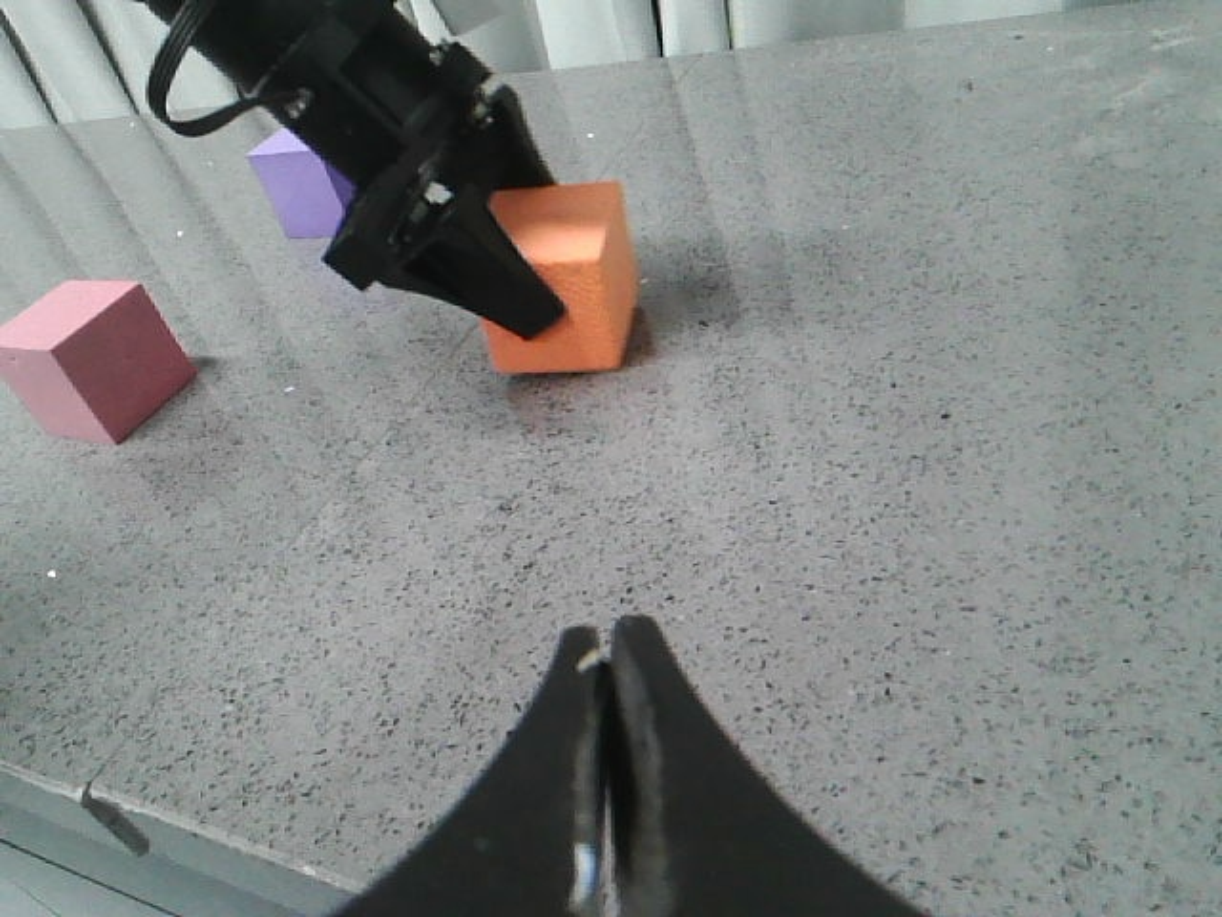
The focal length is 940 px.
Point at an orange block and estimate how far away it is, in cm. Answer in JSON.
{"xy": [566, 228], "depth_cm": 39.2}
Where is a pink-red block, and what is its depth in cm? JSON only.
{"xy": [90, 358], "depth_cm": 45.0}
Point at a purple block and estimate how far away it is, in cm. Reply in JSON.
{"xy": [308, 191], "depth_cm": 59.0}
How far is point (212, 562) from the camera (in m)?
0.380
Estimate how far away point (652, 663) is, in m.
0.100
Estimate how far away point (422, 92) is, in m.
0.359
